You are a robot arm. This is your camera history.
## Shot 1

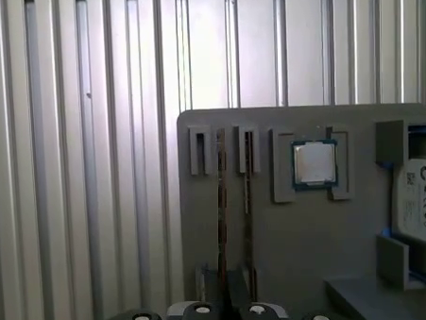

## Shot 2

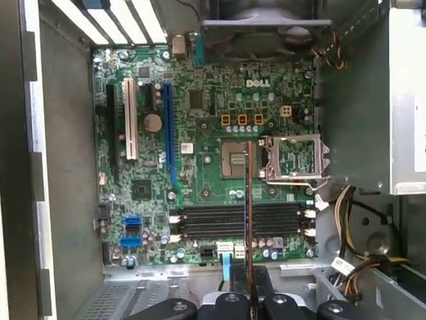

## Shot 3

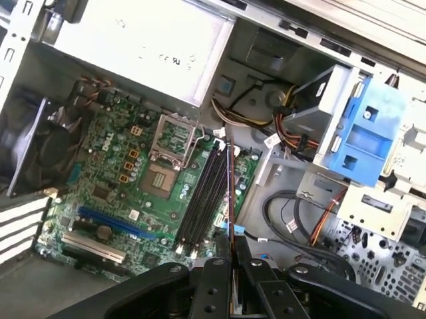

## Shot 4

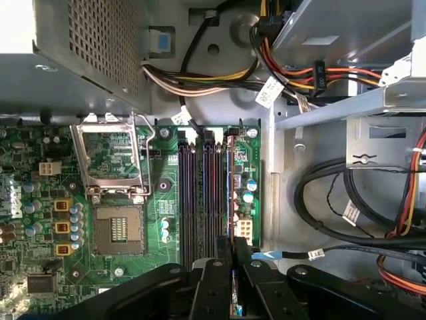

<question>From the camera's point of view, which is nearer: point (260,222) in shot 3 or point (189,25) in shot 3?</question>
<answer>Point (189,25) in shot 3 is in front.</answer>
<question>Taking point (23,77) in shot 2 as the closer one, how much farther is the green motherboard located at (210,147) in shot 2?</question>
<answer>Roughly 15.5 cm farther from the camera.</answer>
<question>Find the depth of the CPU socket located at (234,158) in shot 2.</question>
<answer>36.3 cm from the camera.</answer>
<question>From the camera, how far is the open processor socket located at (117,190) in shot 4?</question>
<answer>Somewhere near 21.0 cm.</answer>
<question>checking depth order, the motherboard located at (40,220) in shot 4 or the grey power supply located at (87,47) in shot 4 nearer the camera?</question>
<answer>That would be the grey power supply.</answer>
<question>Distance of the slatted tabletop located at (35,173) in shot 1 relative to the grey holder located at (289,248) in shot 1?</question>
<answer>Just about 21.3 cm.</answer>
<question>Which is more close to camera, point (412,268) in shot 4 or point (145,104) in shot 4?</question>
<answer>The nearer one is point (145,104) in shot 4.</answer>
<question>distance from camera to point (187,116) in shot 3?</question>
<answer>Roughly 31.9 cm.</answer>
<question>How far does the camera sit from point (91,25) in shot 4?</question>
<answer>It's about 10.7 cm away.</answer>
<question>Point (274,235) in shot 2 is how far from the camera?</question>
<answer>It's about 36.1 cm away.</answer>
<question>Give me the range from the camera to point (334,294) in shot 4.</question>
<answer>9.1 cm.</answer>
